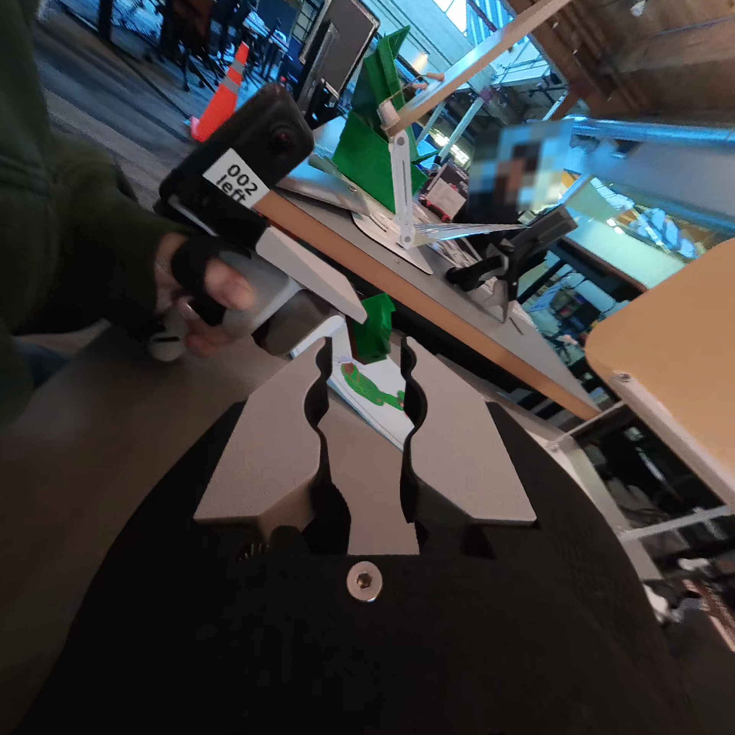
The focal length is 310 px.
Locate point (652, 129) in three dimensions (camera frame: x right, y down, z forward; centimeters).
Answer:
(341.9, -285.4, 369.9)

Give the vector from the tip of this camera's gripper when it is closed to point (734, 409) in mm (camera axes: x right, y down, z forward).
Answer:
(402, 60, 184)

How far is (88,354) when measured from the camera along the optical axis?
0.646 ft

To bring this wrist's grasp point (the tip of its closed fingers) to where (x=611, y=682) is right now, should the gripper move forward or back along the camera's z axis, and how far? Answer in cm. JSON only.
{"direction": "back", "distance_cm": 11.3}

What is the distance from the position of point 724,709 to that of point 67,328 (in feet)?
2.329

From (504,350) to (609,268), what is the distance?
2.005m

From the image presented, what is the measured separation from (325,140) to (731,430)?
3.291 ft

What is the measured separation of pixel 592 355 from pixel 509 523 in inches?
17.64

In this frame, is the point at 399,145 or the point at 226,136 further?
the point at 399,145

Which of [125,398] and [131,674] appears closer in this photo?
[131,674]

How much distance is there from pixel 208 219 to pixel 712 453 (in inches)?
20.65

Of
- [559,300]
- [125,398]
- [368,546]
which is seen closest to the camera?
[125,398]

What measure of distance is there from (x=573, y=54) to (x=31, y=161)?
681.7 centimetres

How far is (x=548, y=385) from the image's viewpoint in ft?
1.845

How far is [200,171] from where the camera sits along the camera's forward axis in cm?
20.1

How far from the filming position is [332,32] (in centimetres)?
107.5

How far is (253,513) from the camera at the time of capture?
64 mm

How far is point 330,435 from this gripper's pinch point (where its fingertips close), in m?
0.142

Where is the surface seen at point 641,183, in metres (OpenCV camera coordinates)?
(3.833, -2.572, 4.321)

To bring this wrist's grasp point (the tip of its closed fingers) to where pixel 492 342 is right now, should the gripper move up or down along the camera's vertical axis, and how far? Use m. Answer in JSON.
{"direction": "up", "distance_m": 0.026}

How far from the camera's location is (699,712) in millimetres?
338

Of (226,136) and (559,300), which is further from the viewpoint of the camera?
(559,300)

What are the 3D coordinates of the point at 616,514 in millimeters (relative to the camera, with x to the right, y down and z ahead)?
(418, 247, 517)

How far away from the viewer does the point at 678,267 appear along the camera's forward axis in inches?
148.48

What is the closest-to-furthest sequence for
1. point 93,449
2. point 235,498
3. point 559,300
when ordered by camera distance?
point 235,498, point 93,449, point 559,300

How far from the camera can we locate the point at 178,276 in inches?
6.25

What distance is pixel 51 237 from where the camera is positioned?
0.134 m
